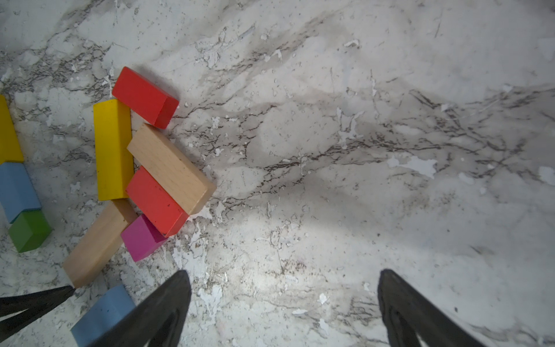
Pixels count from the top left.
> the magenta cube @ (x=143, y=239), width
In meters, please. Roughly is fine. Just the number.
0.03
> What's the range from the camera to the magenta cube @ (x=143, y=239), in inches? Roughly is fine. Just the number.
7
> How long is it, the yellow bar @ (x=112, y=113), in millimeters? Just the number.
90
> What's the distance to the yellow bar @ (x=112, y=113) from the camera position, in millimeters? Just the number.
191
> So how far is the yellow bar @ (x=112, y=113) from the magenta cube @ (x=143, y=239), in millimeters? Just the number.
118
